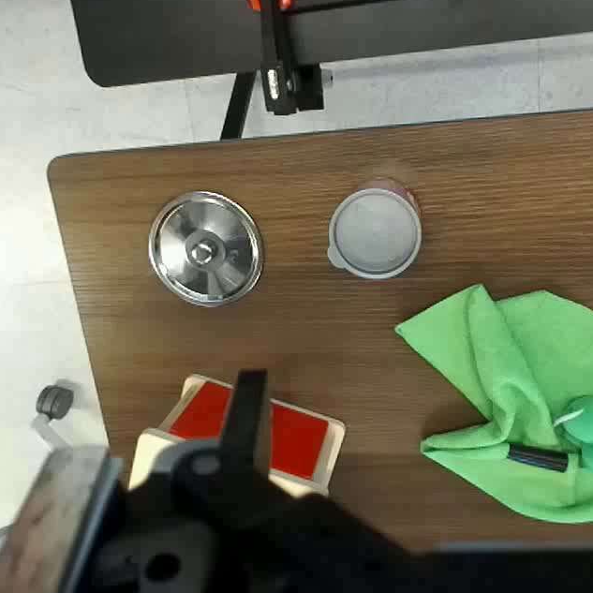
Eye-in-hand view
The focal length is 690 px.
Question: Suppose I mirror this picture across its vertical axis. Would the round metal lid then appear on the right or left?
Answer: right

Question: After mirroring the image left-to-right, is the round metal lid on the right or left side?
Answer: right

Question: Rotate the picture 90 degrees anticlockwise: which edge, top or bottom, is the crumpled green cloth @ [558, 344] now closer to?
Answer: top

